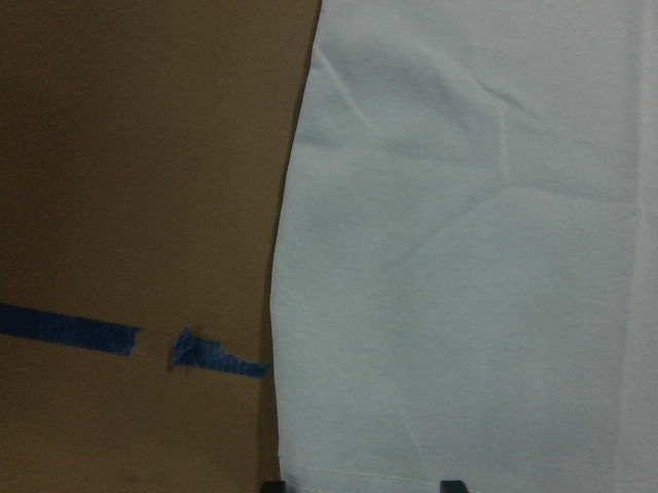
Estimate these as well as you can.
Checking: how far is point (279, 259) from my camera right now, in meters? about 0.179 m
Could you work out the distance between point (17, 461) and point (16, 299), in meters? about 0.055 m
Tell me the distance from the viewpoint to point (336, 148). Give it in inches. about 7.4 in
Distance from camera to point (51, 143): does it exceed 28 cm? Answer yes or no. no
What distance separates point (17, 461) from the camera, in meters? about 0.161 m
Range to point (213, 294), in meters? about 0.175 m
